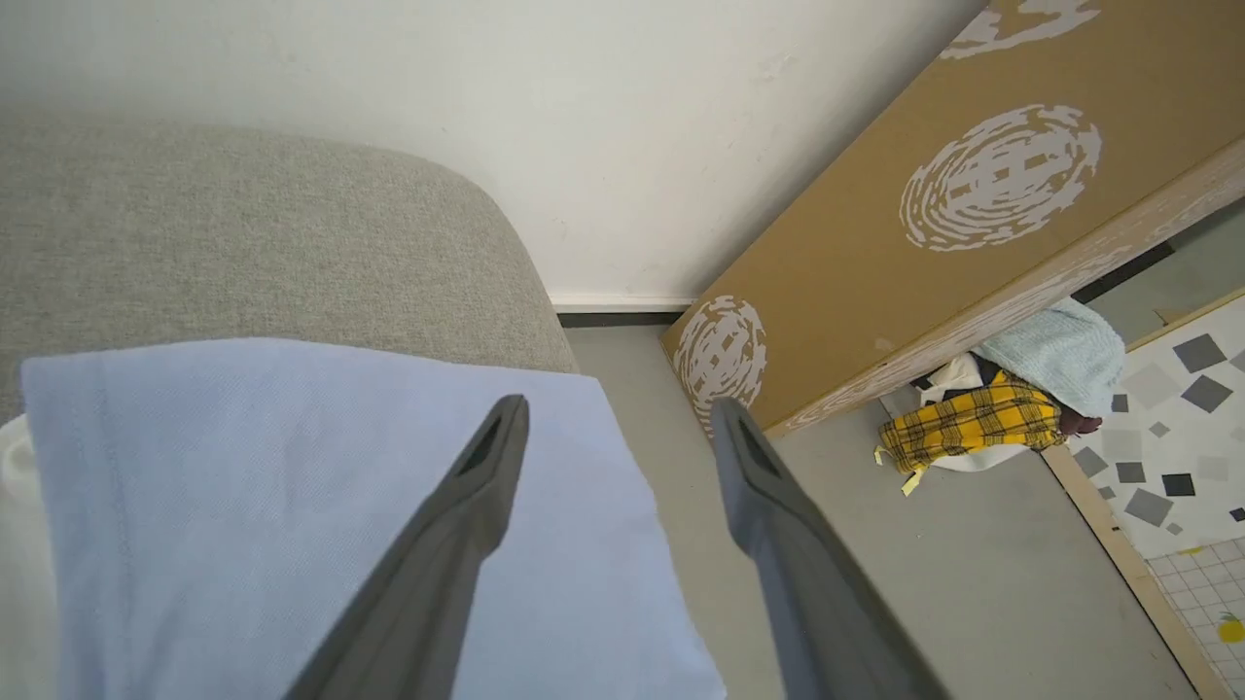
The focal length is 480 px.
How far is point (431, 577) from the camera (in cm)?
6.7
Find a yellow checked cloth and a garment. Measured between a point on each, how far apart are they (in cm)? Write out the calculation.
Yellow checked cloth: at (1005, 414), depth ~ 84.5 cm
Garment: at (1061, 348), depth ~ 81.4 cm
Difference across the image ~ 14.3 cm
Depth difference = 84.5 - 81.4 = 3.1 cm
Distance = sqrt(difference across the image**2 + depth difference**2) = sqrt(14.3**2 + 3.1**2) = 14.6 cm
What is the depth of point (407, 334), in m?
0.246
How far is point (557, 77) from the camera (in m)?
0.426
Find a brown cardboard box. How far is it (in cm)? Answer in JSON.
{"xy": [1052, 149], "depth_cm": 43.9}
